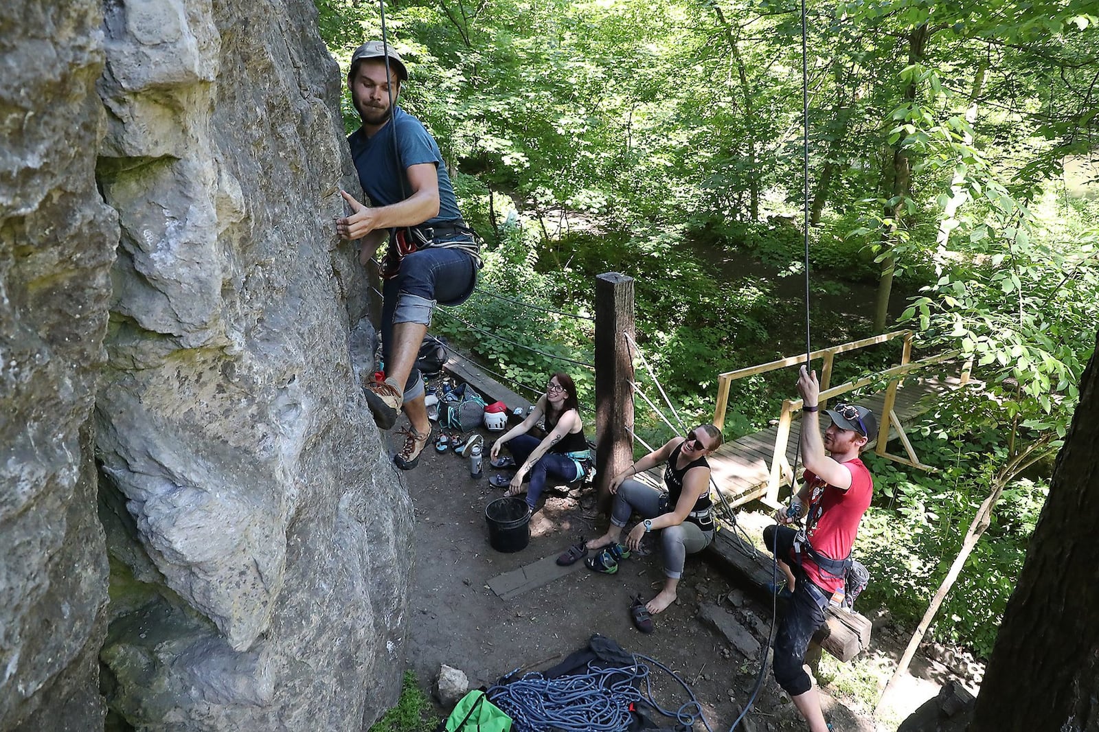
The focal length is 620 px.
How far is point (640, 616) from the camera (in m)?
4.176
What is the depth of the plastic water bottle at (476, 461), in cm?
546.9
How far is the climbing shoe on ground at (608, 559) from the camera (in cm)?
462.1
